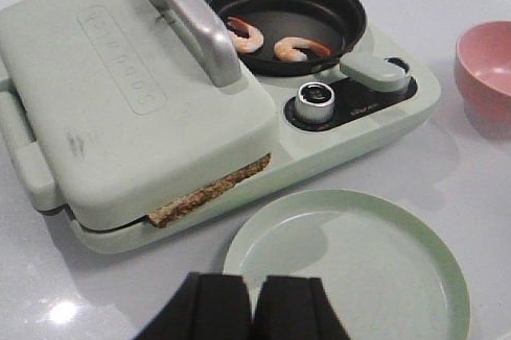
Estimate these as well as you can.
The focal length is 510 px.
The silver knob less wide than 2 cm? Answer yes or no.

No.

what depth is the pale green plate at
Report lengths in centimeters.

40.7 cm.

What's the distance to the shrimp @ (x=288, y=52) from the camera position? Report lengths in centimeters.

49.4 cm.

